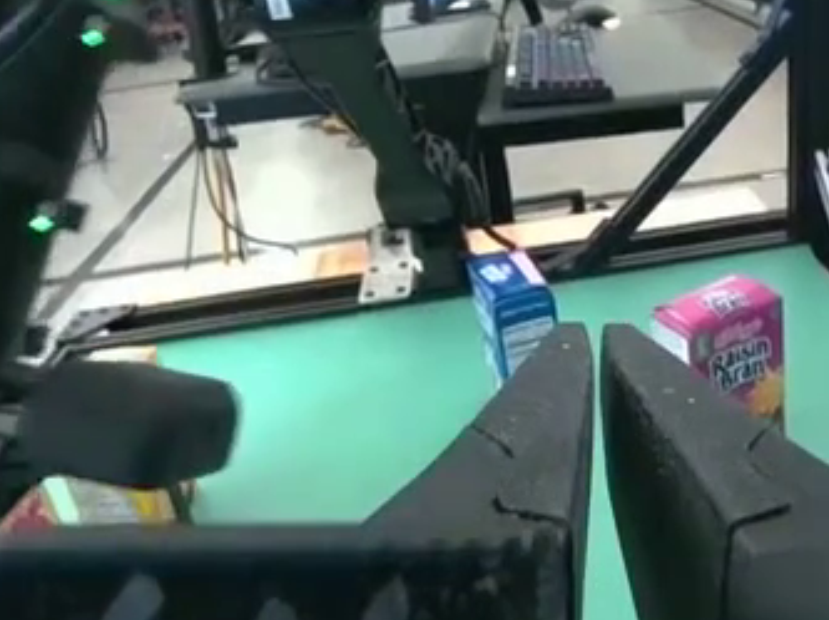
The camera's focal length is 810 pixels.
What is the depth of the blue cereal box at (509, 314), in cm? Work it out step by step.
Real size ≈ 5.4 cm
Endpoints: (478, 322), (553, 304)
Apparent size = √((553 - 478)² + (322 - 304)²) = 77 px
Depth = focal length · real size / apparent size = 810 · 5.4 / 77 = 56.8 cm
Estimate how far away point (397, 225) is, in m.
0.75
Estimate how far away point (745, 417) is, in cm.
7.7
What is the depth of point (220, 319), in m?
0.79
